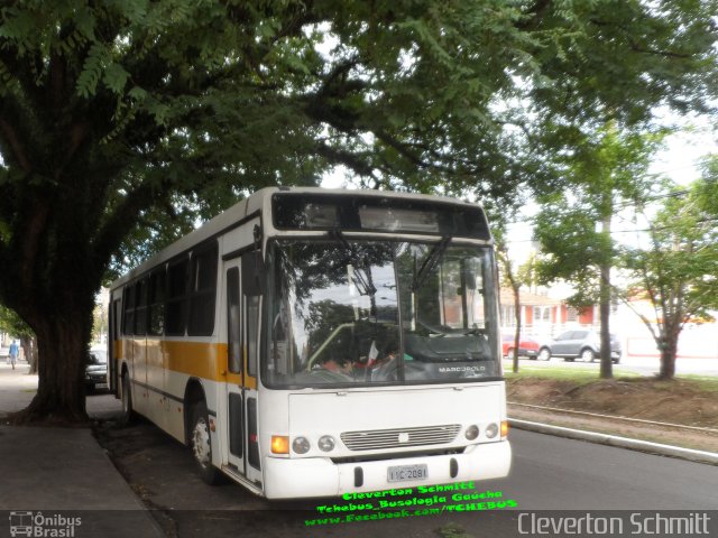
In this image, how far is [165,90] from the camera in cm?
959

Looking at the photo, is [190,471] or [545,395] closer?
[190,471]

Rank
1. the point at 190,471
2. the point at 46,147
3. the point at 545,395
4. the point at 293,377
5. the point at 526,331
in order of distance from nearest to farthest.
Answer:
1. the point at 293,377
2. the point at 190,471
3. the point at 46,147
4. the point at 545,395
5. the point at 526,331

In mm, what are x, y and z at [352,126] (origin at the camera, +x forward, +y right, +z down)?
(11391, -100, -2314)

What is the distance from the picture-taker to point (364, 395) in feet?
19.6

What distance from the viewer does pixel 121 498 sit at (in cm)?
716

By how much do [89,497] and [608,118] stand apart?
7997mm

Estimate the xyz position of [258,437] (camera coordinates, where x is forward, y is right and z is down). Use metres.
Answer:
(6.03, -0.86, 1.45)

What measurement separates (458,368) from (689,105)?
17.2 ft

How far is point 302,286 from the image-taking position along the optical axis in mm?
6074

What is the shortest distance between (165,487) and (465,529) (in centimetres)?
391

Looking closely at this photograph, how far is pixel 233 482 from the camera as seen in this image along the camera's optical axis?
8078mm

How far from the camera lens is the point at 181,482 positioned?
27.8 feet

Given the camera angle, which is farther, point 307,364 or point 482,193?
point 482,193

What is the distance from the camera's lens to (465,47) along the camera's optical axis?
647 centimetres

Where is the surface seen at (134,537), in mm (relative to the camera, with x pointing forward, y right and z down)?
(5781, -1847, 2207)

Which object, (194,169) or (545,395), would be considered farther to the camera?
(545,395)

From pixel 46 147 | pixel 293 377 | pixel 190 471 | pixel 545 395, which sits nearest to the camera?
pixel 293 377

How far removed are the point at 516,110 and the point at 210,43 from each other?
6.02 m

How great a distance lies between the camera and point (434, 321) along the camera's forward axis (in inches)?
252

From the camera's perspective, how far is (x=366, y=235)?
6352mm

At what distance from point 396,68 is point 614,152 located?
25.5 feet

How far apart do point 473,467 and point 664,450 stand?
5038mm
